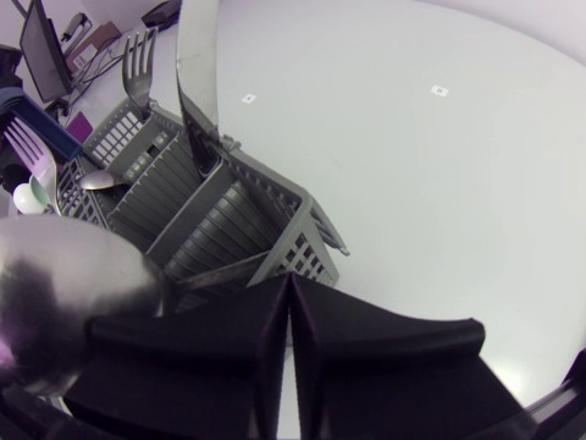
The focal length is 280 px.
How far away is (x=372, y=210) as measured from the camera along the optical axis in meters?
0.217

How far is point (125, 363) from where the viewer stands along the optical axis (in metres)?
0.039

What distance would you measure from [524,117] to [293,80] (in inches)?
11.20

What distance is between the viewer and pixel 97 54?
100.3 centimetres

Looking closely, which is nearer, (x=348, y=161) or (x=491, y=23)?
(x=348, y=161)

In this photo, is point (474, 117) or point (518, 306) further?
point (474, 117)

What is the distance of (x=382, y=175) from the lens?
228 millimetres

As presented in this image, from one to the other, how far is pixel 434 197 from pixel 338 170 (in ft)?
0.287

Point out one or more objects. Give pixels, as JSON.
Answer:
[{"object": "shiny spoon bowl", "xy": [37, 300]}, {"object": "basket", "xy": [220, 213]}, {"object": "fork", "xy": [139, 61]}, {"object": "knife blade", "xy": [197, 73]}]

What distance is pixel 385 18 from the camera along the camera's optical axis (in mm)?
345

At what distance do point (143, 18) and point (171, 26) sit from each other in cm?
25.9

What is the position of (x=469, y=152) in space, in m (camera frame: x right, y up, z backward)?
(0.162, 0.060, -0.212)

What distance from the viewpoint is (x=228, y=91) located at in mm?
354

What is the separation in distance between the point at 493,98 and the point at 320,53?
0.238m

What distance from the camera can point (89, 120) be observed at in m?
0.521

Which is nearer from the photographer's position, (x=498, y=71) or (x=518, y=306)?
(x=518, y=306)

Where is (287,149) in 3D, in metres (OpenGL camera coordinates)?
(-0.006, 0.070, -0.272)

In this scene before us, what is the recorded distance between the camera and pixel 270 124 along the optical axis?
29.6 centimetres
